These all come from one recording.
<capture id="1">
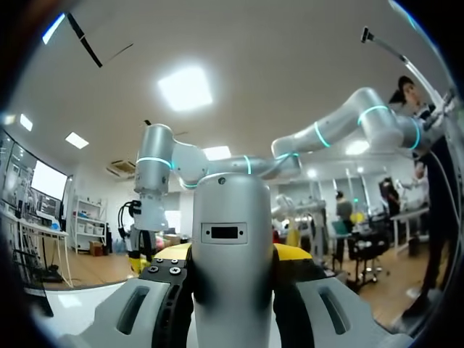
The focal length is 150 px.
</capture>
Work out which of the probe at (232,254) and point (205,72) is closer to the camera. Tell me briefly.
The probe at (232,254) is nearer the lens.
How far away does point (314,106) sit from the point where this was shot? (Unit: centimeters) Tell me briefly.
That's 202 centimeters.
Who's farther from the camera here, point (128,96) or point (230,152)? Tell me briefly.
Probably point (230,152).
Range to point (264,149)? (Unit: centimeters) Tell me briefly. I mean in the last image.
Approximately 333 centimeters.
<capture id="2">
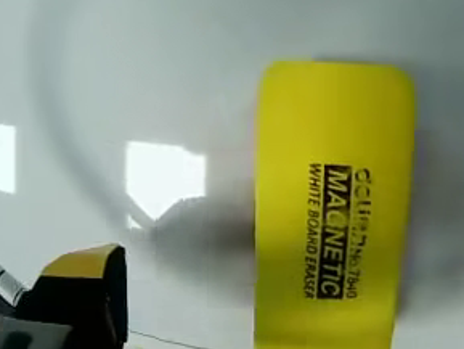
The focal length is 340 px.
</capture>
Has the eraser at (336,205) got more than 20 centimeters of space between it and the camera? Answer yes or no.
No
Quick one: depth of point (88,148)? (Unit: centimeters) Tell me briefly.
Its depth is about 15 centimeters.
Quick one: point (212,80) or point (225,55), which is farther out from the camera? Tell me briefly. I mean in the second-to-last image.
I think point (212,80).
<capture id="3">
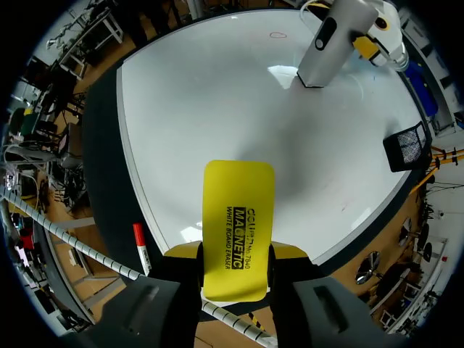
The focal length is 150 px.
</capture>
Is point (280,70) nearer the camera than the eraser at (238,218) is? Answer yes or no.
No
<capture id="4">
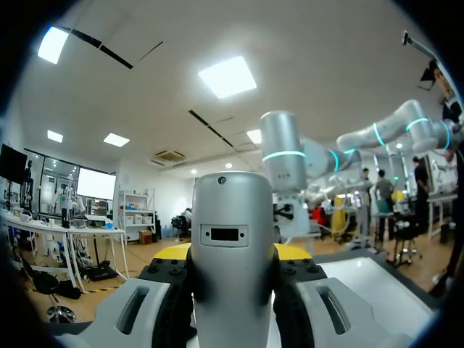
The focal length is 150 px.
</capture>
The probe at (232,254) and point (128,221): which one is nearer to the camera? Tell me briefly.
The probe at (232,254), by the look of it.
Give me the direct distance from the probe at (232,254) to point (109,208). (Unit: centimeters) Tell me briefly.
About 639 centimeters apart.
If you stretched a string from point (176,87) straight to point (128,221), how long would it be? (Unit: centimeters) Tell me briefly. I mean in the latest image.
373 centimeters or so.
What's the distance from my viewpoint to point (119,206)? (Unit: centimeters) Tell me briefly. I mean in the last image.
That's 357 centimeters.
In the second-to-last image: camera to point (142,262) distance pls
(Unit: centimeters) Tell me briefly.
19 centimeters from the camera.
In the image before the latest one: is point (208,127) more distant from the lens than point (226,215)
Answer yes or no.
Yes
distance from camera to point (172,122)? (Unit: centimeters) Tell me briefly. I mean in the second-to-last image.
21 centimeters or so.
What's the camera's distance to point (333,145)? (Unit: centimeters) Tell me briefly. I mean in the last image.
The camera is 370 centimeters from point (333,145).
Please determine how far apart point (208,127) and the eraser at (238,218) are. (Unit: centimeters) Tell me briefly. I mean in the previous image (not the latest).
approx 15 centimeters
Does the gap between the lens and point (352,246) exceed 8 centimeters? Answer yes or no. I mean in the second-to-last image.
Yes
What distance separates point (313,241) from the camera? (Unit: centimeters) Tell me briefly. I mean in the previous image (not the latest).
Roughly 19 centimeters from the viewpoint.
